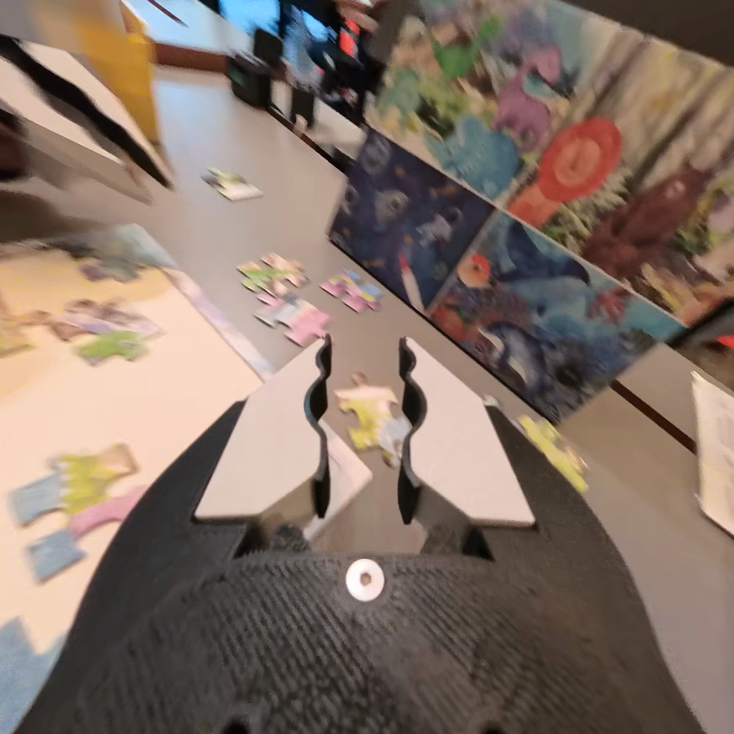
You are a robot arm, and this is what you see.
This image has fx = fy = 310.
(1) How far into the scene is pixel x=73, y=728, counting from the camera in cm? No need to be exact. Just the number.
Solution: 4
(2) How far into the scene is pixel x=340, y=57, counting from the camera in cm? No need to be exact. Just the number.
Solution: 212
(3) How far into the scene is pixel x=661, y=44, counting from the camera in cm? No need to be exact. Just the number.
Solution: 18
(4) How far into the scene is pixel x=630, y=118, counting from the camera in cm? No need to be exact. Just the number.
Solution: 19
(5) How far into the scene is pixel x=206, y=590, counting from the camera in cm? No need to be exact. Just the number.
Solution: 5
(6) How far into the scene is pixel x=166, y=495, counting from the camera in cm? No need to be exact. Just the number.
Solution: 7
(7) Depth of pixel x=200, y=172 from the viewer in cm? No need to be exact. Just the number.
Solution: 36
